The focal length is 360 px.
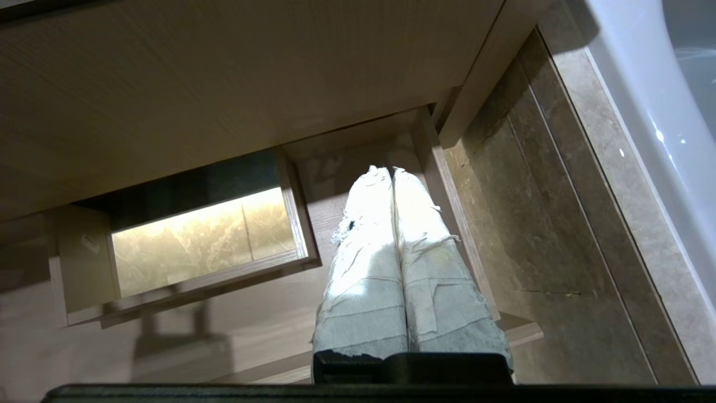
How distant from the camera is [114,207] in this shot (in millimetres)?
748

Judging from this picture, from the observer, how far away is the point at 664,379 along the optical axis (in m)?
0.39

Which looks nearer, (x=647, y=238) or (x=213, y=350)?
(x=647, y=238)

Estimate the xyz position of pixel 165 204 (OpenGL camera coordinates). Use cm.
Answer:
(-39.7, -0.4, -75.2)

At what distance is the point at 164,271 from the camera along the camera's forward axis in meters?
0.72

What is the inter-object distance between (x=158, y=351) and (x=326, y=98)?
1.875ft

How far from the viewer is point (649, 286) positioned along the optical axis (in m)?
0.37

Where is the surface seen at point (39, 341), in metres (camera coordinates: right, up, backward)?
(-0.591, -0.261, -0.676)

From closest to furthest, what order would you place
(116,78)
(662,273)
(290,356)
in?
(116,78) → (662,273) → (290,356)

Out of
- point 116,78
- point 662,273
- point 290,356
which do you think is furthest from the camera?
point 290,356

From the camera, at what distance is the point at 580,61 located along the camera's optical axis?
41.5cm

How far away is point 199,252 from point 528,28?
67.2 centimetres

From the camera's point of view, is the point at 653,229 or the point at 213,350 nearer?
the point at 653,229

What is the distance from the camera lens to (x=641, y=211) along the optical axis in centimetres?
38.0

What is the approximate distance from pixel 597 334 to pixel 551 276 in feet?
0.34

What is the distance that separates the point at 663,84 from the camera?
15.29 inches

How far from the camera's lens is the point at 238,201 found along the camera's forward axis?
29.59 inches

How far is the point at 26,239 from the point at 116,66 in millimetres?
637

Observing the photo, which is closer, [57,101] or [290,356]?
[57,101]

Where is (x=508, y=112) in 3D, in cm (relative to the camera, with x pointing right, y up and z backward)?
(23.4, 13.8, -55.2)

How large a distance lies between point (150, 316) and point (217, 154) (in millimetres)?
381

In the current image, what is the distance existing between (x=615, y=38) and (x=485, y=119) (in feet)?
0.82

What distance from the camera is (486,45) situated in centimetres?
41.1
